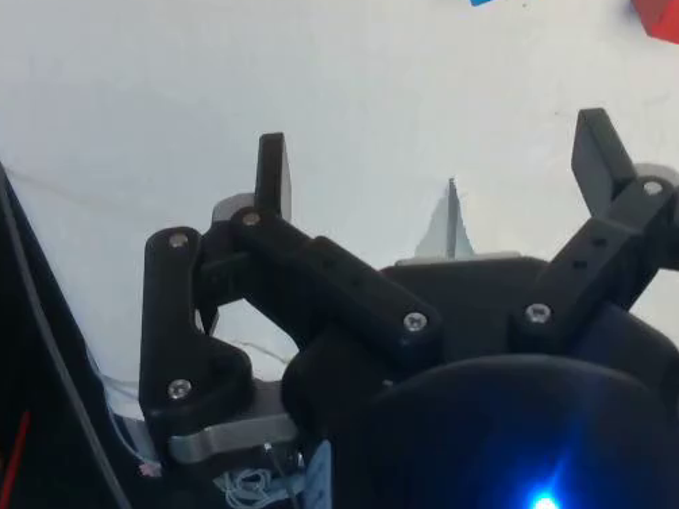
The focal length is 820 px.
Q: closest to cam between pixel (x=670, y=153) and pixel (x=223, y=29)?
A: Pixel (x=223, y=29) is in front.
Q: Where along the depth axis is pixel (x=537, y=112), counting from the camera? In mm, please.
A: That's 651 mm.
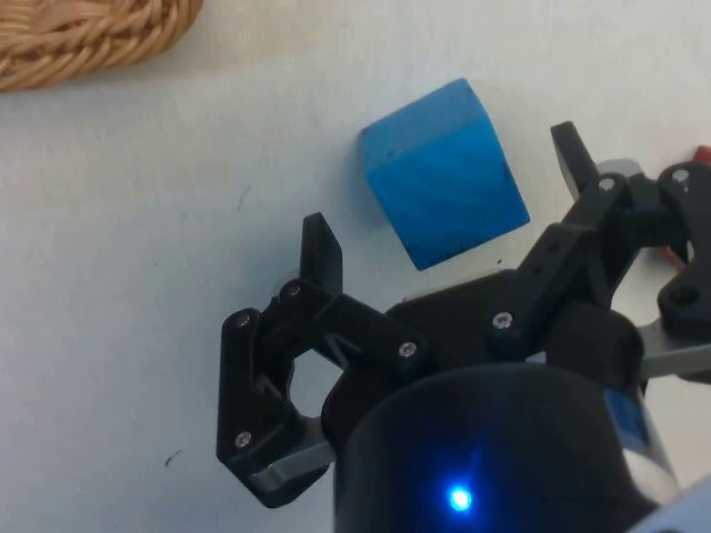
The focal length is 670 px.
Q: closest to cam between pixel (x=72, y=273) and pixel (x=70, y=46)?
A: Pixel (x=70, y=46) is in front.
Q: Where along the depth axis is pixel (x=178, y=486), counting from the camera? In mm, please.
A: That's 402 mm.
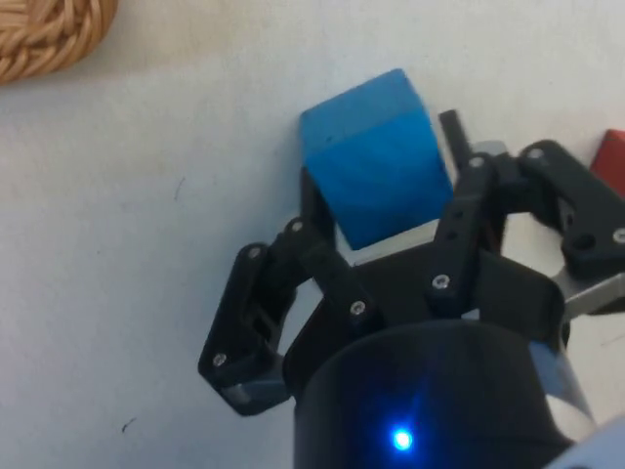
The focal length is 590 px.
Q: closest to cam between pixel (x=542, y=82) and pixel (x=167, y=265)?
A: Pixel (x=542, y=82) is in front.
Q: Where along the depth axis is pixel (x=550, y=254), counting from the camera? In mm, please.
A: That's 318 mm.
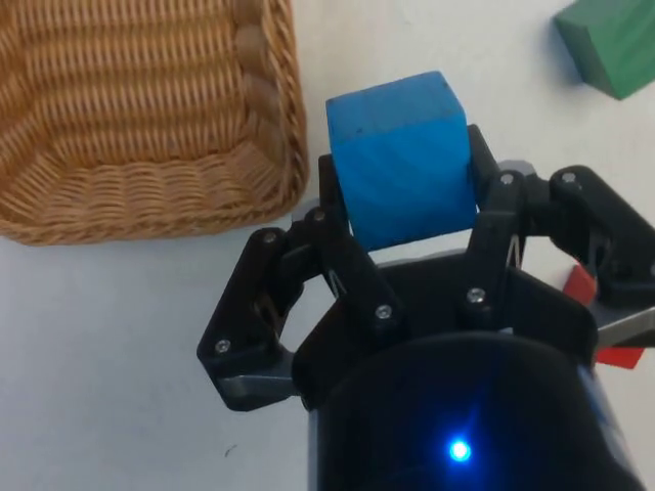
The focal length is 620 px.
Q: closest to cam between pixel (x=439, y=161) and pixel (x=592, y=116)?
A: Pixel (x=439, y=161) is in front.
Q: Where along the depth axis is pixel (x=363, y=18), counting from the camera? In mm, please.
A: That's 377 mm.
